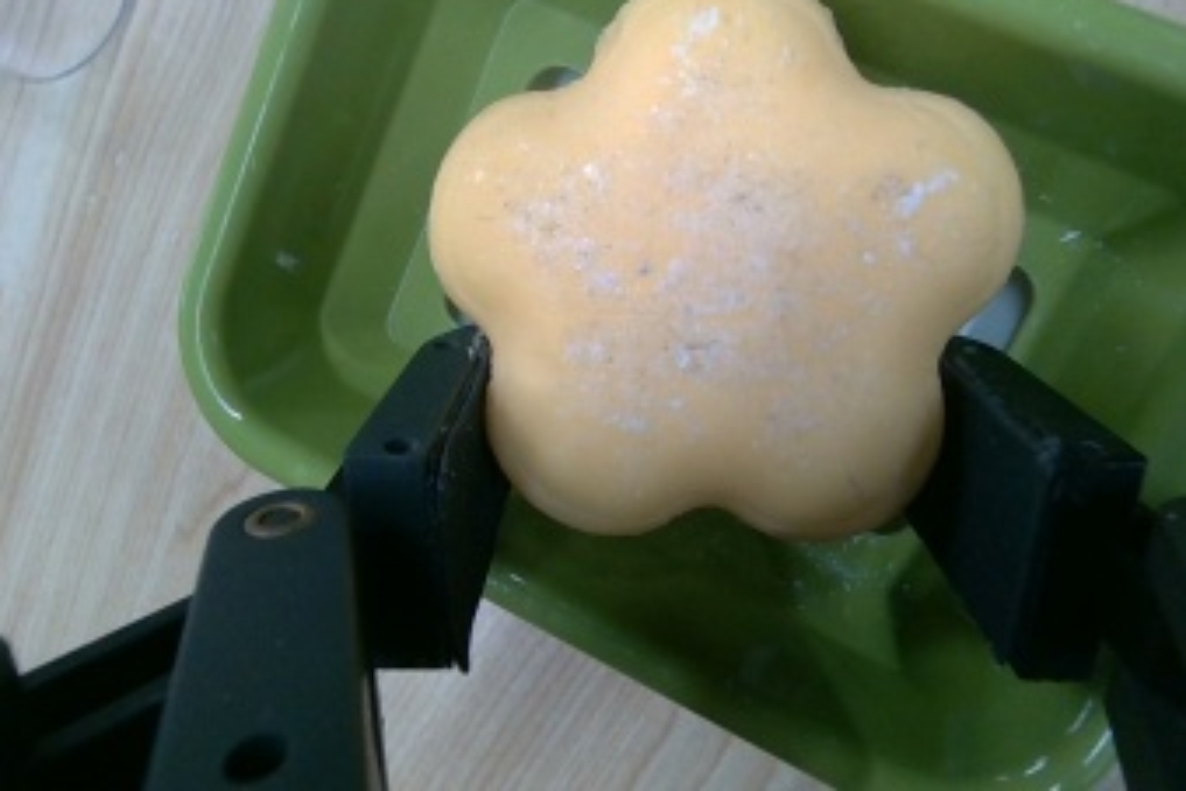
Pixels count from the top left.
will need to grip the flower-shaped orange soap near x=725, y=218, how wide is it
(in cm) 5 cm
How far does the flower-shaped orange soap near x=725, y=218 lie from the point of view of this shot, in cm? 7 cm
